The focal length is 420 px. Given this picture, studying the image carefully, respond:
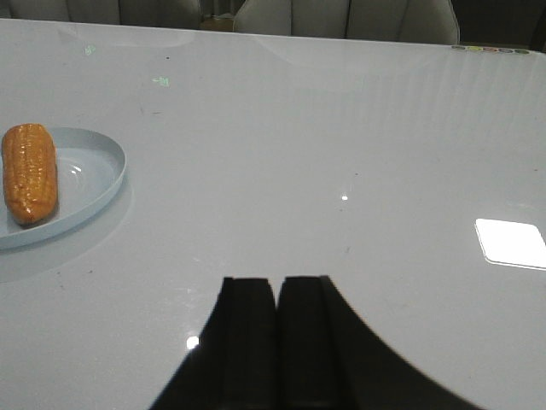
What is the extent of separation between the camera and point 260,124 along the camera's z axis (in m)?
0.53

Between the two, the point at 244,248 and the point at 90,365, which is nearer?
the point at 90,365

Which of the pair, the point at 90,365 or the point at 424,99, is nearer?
the point at 90,365

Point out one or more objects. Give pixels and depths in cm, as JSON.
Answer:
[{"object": "plate", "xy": [96, 171], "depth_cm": 43.3}, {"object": "corn", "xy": [30, 173], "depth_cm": 35.8}]

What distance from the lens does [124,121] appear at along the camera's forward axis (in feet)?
1.72

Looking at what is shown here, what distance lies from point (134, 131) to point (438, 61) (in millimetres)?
530

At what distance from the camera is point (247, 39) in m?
0.82

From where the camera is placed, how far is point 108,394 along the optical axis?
0.24 meters

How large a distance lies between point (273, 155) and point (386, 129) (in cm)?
15.5

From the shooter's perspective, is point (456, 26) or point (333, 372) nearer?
point (333, 372)

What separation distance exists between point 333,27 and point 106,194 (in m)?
0.79

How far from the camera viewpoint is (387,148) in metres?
0.48

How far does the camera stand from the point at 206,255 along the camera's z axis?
1.095 ft

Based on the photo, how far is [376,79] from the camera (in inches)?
26.03

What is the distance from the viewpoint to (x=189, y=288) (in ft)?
1.01

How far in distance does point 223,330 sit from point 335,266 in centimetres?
25.0

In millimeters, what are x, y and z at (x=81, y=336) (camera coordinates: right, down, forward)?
(-122, 91, 273)

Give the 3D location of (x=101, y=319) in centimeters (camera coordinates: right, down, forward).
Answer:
(-11.3, 8.4, 28.4)
